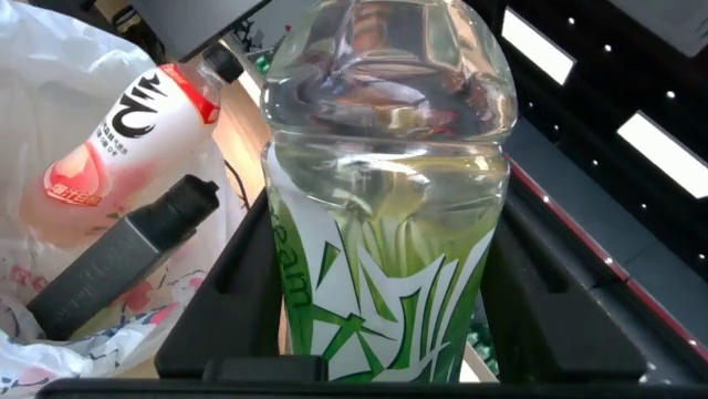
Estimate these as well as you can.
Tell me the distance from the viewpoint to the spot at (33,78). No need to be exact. Approx. 24 cm.
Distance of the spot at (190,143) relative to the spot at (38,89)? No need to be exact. Approx. 11 cm.
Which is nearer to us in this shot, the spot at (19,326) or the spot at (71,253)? The spot at (19,326).
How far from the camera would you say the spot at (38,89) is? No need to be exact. Approx. 25 cm.
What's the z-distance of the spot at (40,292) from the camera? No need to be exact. Approx. 25 cm.
